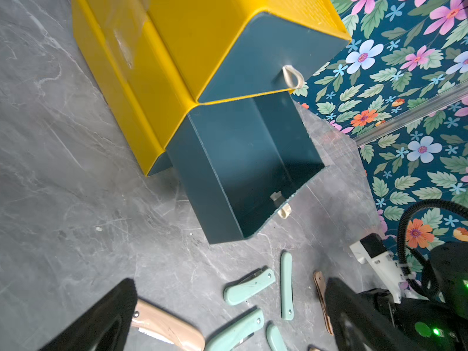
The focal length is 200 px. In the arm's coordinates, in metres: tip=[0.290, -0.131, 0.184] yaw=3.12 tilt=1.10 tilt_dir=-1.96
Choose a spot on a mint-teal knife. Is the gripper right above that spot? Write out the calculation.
Mint-teal knife: pixel (237, 293)
Spot straight below the gripper: (144, 291)
Offset right in the image ≈ 0.121 m
Offset up in the image ≈ -0.001 m
Image right, in the arm's axes = (cos(yaw), sin(yaw)) = (cos(3.12), sin(3.12)) = (-1.000, 0.022)
Image up, in the arm's axes = (-sin(yaw), cos(yaw)) = (-0.022, -1.000)
Move = offset right × image right + offset up × image up = 0.121 × (-1.000, 0.022) + (-0.001) × (-0.022, -1.000) = (-0.121, 0.004) m
New position = tip + move = (0.290, -0.131) + (-0.121, 0.004) = (0.169, -0.127) m
Distance to move = √((-0.121)² + 0.004²) = 0.121 m
Lined up (within 0.02 m)? 0.121 ≥ 0.02, so no
